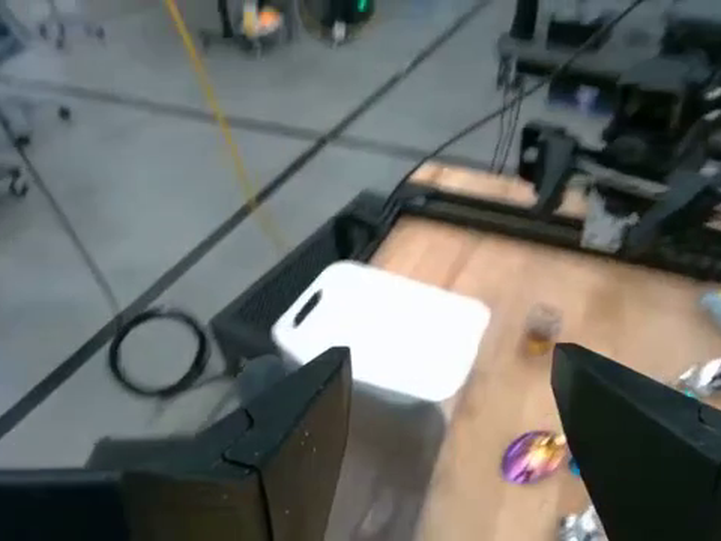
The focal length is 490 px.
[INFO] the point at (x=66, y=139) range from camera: 310.0cm
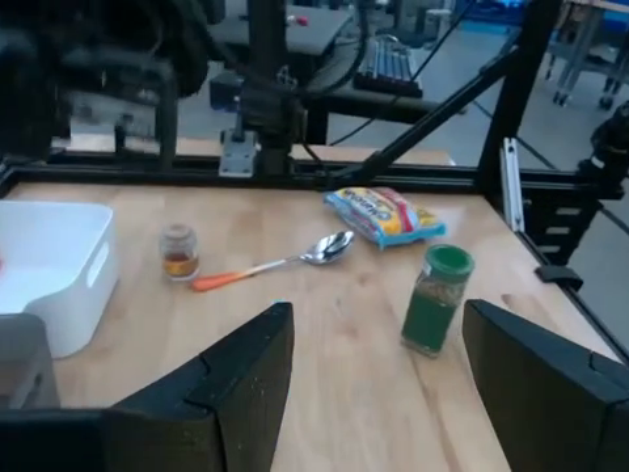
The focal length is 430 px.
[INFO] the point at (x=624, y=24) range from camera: 384.6cm
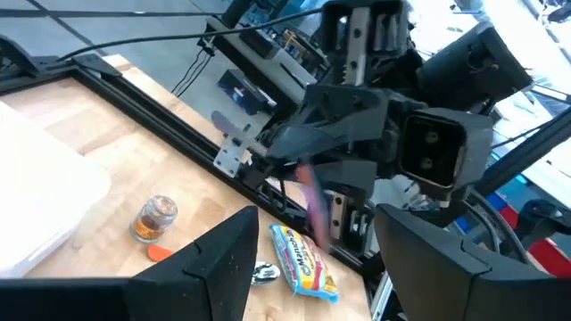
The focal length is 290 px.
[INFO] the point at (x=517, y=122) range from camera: 412.3cm
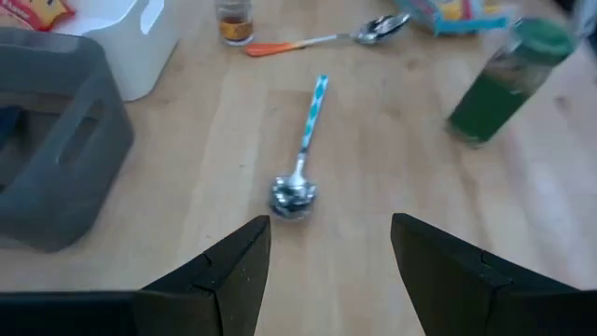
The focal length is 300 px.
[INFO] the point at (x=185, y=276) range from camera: 6.3cm
